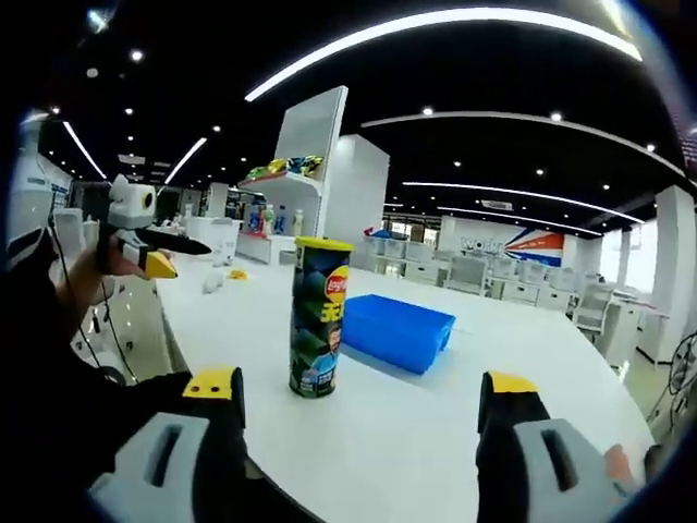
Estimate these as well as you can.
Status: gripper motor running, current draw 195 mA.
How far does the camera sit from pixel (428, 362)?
Around 13.6 inches.

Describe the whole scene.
A gripper with yellow-tipped jaws is open over a white table with a tall snack canister and a blue plastic container on it. At the left, a hand is holding another gripper device, and a shelf with bagged snacks and bottles stands behind. The background is a large office-like room with a black ceiling, strip lights and white furniture.

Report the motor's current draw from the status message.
The motor's current draw is 195 mA.

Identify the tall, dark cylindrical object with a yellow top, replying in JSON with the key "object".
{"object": "canister of chips"}

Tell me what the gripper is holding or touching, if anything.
The gripper is open and isn't holding anything.

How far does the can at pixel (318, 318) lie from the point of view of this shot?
Around 9.8 inches.

